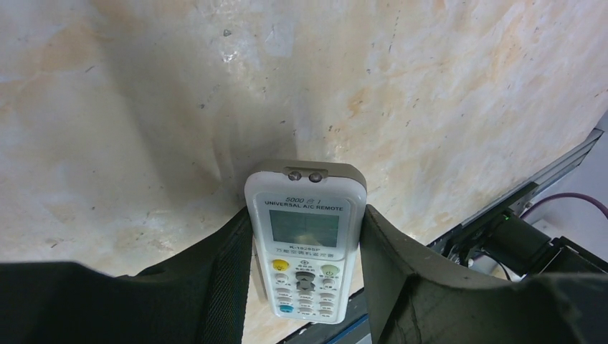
Give the 3D distance separating point [266, 203] and point [475, 115].
Looks like 18.5 centimeters.
Camera distance of point [561, 244]?
Roughly 35.7 centimeters.
What's the distance from my viewpoint to point [117, 83]?
About 9.0 centimeters.
